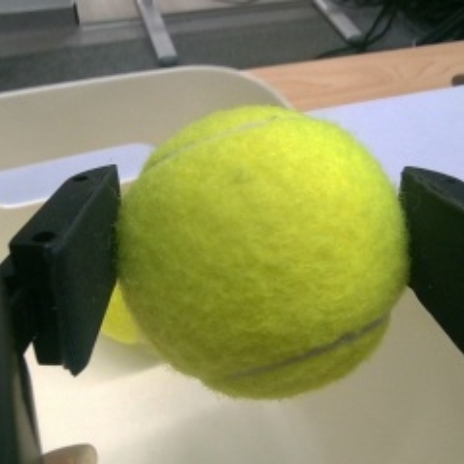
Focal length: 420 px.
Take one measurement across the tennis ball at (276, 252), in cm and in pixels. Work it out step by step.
Actual size ≈ 6.9 cm
Edge pixels: (118, 252), (406, 252)
Size in pixels = 406 − 118 = 288 px
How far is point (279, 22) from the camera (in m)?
1.777
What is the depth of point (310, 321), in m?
0.086
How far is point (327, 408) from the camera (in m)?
0.213
